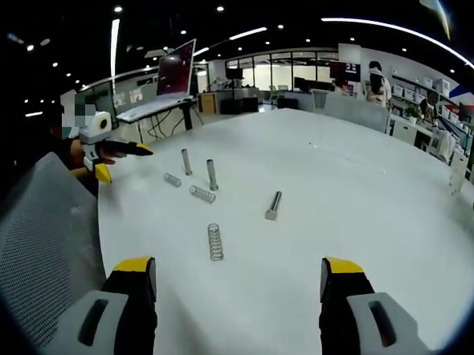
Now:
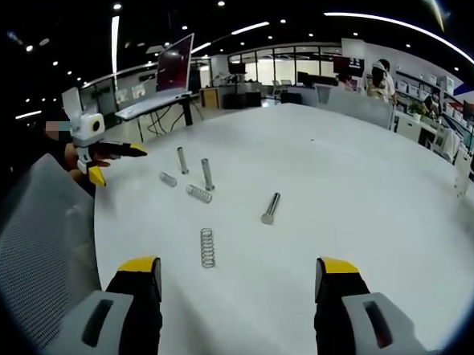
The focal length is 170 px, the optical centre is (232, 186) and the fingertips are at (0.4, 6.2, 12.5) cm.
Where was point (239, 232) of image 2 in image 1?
[244, 228]
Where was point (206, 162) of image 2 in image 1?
[210, 163]
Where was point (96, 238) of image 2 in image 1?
[101, 237]
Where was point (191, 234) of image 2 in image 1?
[194, 234]
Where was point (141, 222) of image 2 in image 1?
[147, 219]
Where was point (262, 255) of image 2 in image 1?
[267, 249]
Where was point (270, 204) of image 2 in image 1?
[272, 201]
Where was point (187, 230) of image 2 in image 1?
[191, 230]
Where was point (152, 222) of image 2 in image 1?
[158, 220]
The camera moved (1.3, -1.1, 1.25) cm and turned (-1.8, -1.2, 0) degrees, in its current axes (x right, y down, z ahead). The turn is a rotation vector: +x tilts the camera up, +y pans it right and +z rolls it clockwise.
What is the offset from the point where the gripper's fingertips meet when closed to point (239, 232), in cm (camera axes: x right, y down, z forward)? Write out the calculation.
Same point in image 1: (244, 228)
Lens distortion: small
Corrected for the turn = (244, 228) rotated by (1.8, 1.2, 0) degrees = (247, 222)
Parallax in y = 222 - 232 = -10 px
Pixels from centre = 222 - 186 = 36 px
Depth = (focal length · move down - pixels from centre · move ahead) / parallax = (170 · (-1.1) - 36 · 1.25) / (-10) = (-187 - 45) / (-10) = -232 / (-10) = 23.2 cm
Right of the camera ≈ 1.1 cm
Down from the camera ≈ 6.4 cm
From the fingertips = (right, down, depth) - fingertips = (1.1, 6.4, 23.2) - (0.4, 6.2, 12.5) = (0.7, 0.2, 10.7) cm
Between the fingers? no
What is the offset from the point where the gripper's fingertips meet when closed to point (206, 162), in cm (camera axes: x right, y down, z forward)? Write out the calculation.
Same point in image 1: (210, 163)
Lens distortion: small
Corrected for the turn = (210, 163) rotated by (1.8, 1.2, 0) degrees = (214, 158)
Parallax in x = 214 - 206 = 8 px, too small to triangulate
Estimated depth ≈ 27.5 cm
Right of the camera = (x - centre x) · depth / focal length = (206 - 232) · 27.5 / 170 = -4.2 cm
Down from the camera = (y - centre y) · depth / focal length = (162 - 186) · 27.5 / 170 = -3.9 cm
From the fingertips = (right, down, depth) - fingertips = (-4.2, -3.9, 27.5) - (0.4, 6.2, 12.5) = (-4.6, -10.1, 15.0) cm
Between the fingers? no
